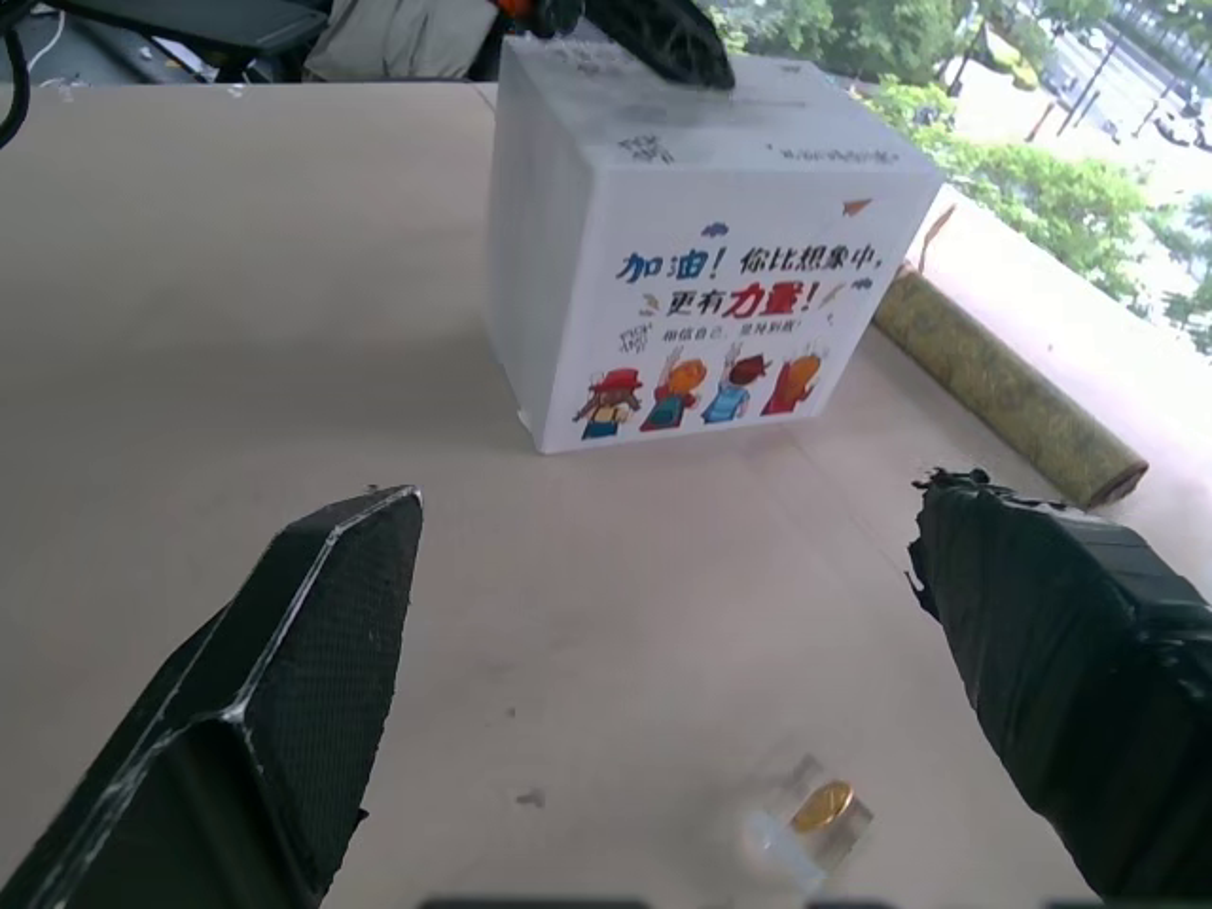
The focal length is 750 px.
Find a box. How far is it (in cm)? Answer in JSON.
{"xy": [701, 283], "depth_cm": 29.5}
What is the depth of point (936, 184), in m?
0.30
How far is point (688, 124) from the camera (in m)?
0.29
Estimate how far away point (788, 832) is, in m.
0.25
